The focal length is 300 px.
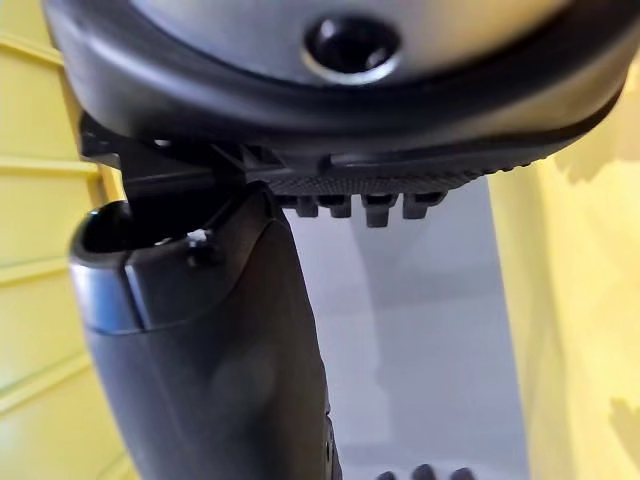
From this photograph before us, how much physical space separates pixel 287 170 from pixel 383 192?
3.1 cm

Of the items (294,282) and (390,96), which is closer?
(390,96)

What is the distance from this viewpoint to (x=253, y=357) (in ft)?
0.206

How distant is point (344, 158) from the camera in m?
0.066

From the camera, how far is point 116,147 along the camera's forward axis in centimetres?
6.3

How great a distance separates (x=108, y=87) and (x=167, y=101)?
1.1 centimetres

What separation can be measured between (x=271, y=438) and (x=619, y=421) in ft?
0.789

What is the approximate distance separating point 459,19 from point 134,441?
0.312ft

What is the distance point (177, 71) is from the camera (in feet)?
0.167

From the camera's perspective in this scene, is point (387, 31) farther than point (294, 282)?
No

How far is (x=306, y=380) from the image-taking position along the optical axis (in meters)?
0.078

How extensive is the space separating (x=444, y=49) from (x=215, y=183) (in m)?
0.050

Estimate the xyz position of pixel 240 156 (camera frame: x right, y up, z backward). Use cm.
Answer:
(-1.9, 2.0, -6.8)

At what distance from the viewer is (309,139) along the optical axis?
58 mm

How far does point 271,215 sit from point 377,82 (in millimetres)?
37

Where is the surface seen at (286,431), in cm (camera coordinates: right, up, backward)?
(-0.9, -4.3, -7.0)

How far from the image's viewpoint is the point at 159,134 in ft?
0.202

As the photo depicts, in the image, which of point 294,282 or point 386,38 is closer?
point 386,38

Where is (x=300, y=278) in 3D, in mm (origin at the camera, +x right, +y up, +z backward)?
(-7, -9, -83)

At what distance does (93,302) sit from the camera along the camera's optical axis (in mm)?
52

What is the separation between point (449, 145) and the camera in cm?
6.1
